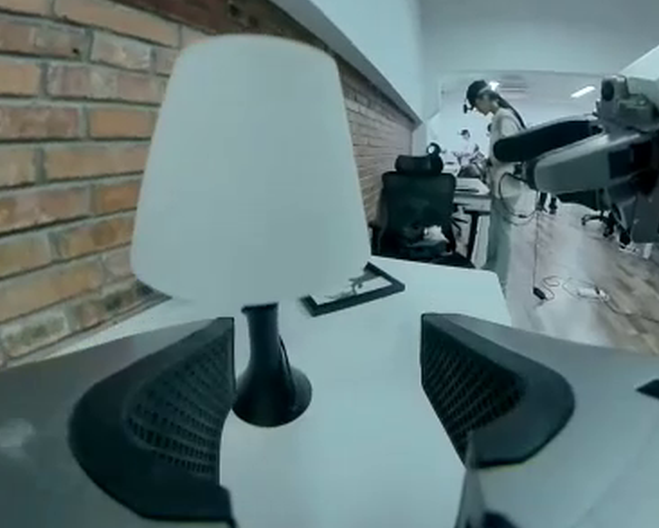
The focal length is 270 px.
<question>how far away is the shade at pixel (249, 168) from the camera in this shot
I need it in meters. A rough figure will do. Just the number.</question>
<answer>0.16</answer>
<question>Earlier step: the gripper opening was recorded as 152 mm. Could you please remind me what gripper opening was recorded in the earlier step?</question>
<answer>The recorded gripper opening was 152 mm.</answer>
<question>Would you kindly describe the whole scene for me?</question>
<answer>A lamp with a white shade and a dark base stands on a white table beside a brick wall, with two dark gripper fingers in the foreground. A dark-framed item lies on the table behind the lamp. Further back there is a black office chair, a person standing near a desk, and part of a robotic arm on the right.</answer>
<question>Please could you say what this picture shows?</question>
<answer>The picture shows a robot gripper facing a white-shaded lamp on a white table, in a room with a brick wall and a person in the background.</answer>
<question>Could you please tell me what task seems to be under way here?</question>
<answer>Reaching for a table lamp</answer>
